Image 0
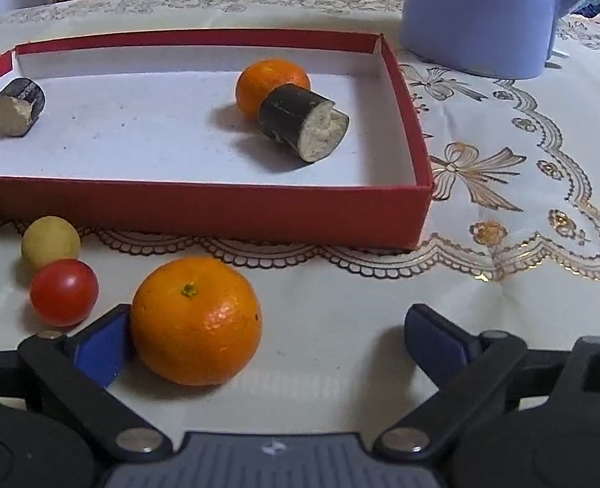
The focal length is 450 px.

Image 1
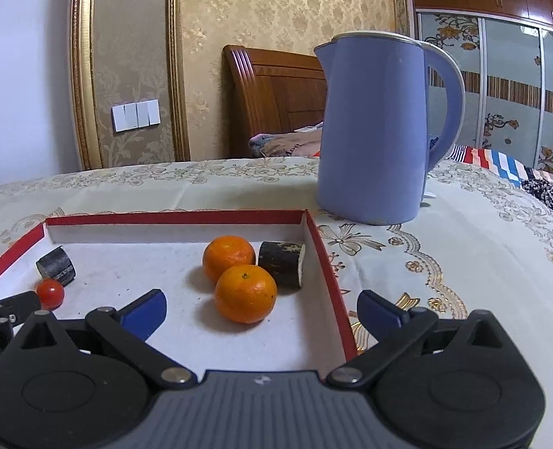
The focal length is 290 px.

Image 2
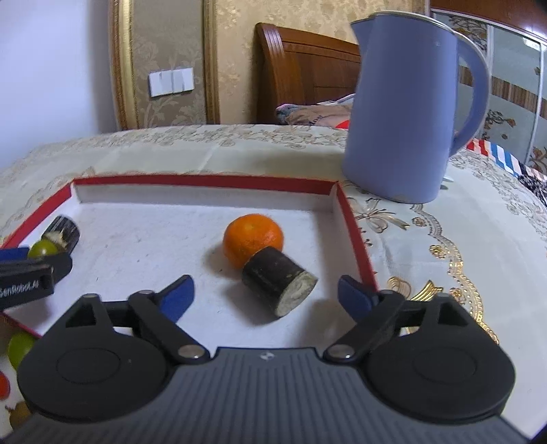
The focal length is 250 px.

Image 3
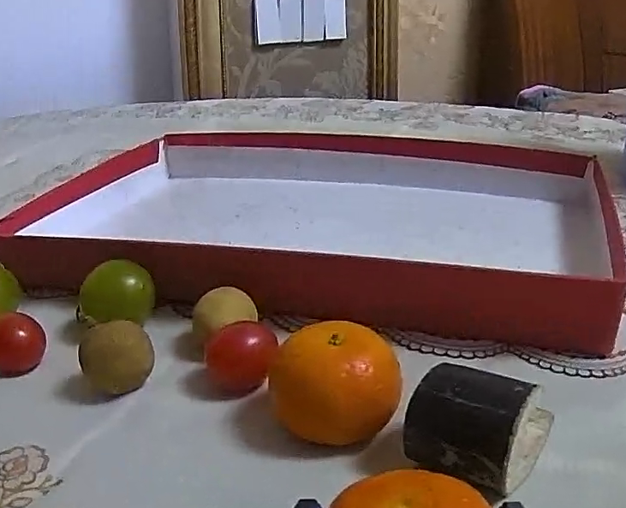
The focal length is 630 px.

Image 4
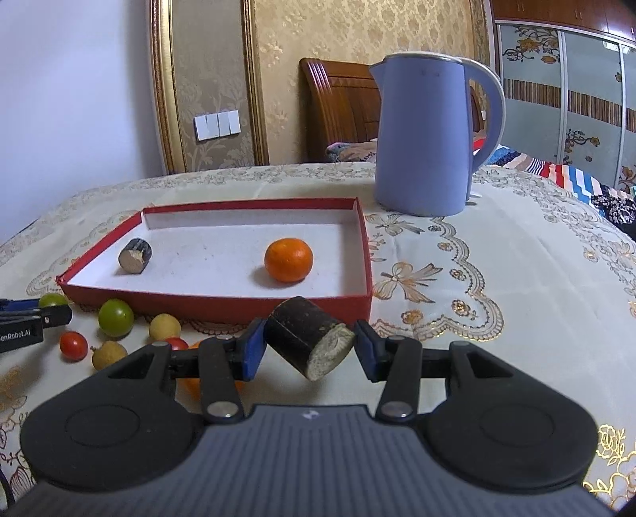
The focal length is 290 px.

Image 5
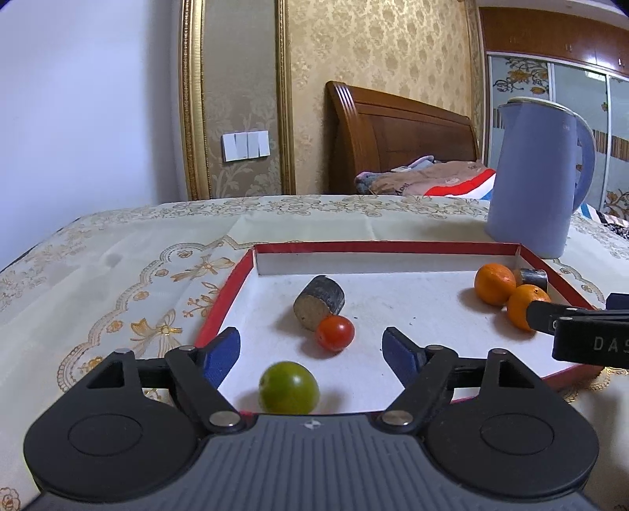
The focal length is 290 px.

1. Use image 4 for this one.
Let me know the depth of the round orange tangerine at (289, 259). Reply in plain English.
The round orange tangerine at (289, 259) has a depth from the camera of 25.4 centimetres.
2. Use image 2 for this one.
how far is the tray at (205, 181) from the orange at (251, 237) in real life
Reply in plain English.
From the orange at (251, 237) to the tray at (205, 181) it is 10.2 centimetres.
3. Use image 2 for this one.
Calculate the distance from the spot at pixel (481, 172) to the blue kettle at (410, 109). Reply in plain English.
The estimated distance from the blue kettle at (410, 109) to the spot at pixel (481, 172) is 32.8 centimetres.
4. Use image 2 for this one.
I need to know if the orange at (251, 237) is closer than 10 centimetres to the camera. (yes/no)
No
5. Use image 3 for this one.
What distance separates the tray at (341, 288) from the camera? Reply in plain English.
The tray at (341, 288) appears at a camera distance of 25.7 centimetres.
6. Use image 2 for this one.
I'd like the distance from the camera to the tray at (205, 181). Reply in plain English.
The tray at (205, 181) appears at a camera distance of 24.5 centimetres.
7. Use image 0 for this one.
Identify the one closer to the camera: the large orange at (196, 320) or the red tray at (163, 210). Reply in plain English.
Between the red tray at (163, 210) and the large orange at (196, 320), the nearer to the camera turns out to be the large orange.
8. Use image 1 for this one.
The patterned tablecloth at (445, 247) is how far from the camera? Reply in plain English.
The patterned tablecloth at (445, 247) is at a depth of 28.1 centimetres.
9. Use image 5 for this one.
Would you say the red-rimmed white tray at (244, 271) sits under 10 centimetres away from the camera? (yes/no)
No
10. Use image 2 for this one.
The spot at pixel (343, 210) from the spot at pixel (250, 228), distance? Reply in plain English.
The spot at pixel (250, 228) lies at a distance from the spot at pixel (343, 210) of about 8.4 centimetres.
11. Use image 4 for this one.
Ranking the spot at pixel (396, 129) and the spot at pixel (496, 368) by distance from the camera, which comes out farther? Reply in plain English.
Comparing the spot at pixel (396, 129) with the spot at pixel (496, 368), the object at greater depth is the spot at pixel (396, 129).
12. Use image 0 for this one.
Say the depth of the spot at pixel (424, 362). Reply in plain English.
From where the picture was taken, the spot at pixel (424, 362) is about 12.6 centimetres away.
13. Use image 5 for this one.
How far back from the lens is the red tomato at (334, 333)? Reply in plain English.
The depth of the red tomato at (334, 333) is 19.6 centimetres.
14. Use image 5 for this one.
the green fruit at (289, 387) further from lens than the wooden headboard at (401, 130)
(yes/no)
No
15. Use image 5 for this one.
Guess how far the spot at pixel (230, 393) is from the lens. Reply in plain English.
The spot at pixel (230, 393) sits 16.9 centimetres from the camera.
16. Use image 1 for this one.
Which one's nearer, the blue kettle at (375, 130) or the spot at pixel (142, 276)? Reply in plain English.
Of the blue kettle at (375, 130) and the spot at pixel (142, 276), nearest the camera position is the spot at pixel (142, 276).
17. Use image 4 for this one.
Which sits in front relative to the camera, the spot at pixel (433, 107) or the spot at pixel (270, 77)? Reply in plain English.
Between the spot at pixel (270, 77) and the spot at pixel (433, 107), the nearer to the camera turns out to be the spot at pixel (433, 107).
